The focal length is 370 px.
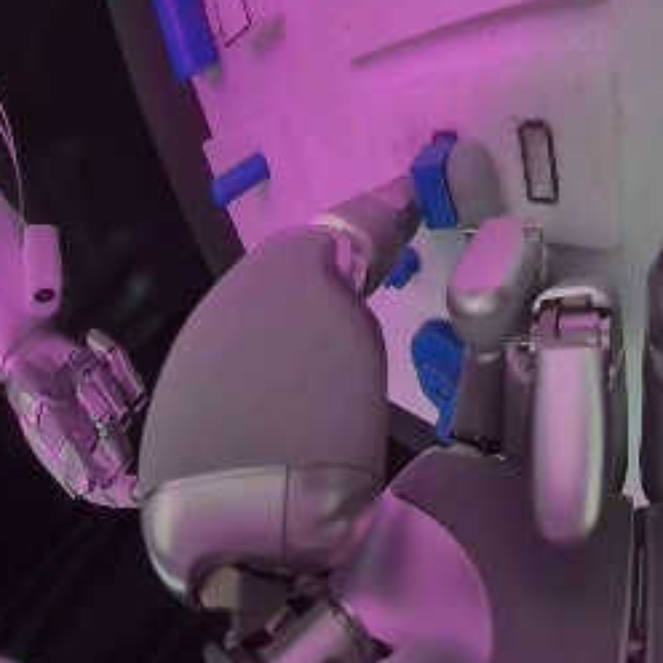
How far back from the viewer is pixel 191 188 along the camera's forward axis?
1.612 feet

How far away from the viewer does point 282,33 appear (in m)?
0.170

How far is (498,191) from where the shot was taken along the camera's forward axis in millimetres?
114

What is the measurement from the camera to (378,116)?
0.470 feet

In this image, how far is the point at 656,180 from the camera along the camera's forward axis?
0.073 m

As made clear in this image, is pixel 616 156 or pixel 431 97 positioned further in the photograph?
pixel 431 97

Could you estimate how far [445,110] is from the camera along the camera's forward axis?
0.115 m

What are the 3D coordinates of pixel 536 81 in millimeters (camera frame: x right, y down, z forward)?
(58, -59, 83)

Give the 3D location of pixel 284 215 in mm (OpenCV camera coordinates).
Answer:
(-34, -63, 252)

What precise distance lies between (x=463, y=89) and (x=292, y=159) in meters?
0.132

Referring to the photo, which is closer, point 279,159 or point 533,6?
point 533,6

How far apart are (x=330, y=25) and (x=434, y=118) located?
0.215 ft

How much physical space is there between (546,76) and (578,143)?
0.019 metres

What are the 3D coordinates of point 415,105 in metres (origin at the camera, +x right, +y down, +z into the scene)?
(0.030, -0.069, 0.124)

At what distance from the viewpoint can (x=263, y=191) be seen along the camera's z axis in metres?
0.259

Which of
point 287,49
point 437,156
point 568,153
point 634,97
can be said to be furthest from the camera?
point 287,49

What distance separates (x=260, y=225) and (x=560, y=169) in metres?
0.245

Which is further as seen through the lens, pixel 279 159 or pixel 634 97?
pixel 279 159

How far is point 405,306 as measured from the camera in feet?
0.723

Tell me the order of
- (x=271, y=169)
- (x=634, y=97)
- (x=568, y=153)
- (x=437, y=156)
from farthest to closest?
(x=271, y=169) > (x=437, y=156) > (x=568, y=153) > (x=634, y=97)

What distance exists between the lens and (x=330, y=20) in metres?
0.139

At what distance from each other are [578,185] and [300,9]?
0.144 meters
